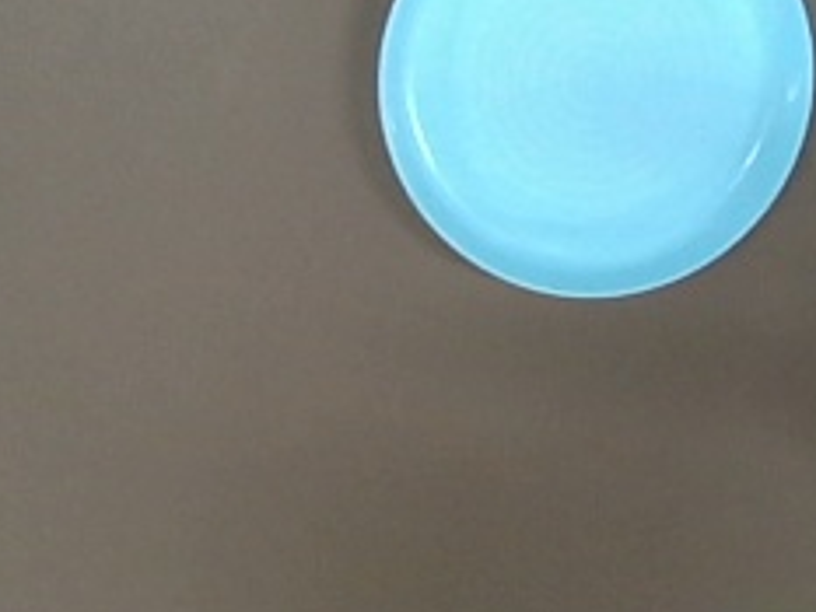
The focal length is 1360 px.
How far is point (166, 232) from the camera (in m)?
0.595
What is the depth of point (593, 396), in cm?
63.5
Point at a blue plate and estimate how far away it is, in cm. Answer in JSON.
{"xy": [597, 75], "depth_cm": 58.8}
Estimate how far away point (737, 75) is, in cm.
59.3
